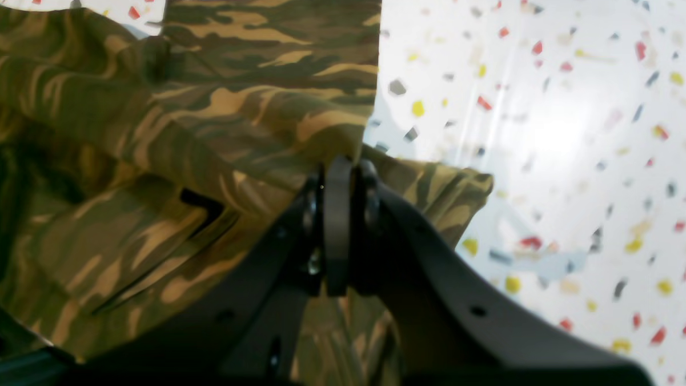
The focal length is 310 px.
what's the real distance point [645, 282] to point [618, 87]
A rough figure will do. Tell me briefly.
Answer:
Estimated: 138 mm.
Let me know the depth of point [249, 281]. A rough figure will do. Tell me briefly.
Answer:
Estimated at 67 mm.
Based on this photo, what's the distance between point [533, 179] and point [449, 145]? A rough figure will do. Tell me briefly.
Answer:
64 mm or so.
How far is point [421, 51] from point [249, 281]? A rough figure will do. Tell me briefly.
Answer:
approx 240 mm
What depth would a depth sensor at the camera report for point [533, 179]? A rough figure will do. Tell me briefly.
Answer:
Point [533, 179] sits about 221 mm away.
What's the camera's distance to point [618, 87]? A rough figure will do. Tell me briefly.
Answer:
222 mm, roughly.
